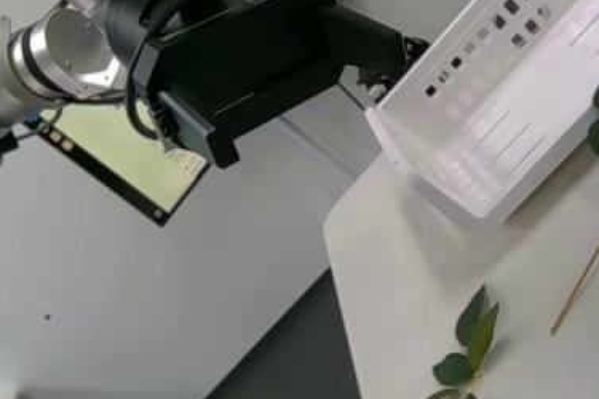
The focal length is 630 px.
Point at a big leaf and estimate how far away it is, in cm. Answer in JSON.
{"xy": [452, 369], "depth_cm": 55.7}
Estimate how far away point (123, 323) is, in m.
2.607
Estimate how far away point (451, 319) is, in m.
0.621
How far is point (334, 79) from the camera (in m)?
0.360
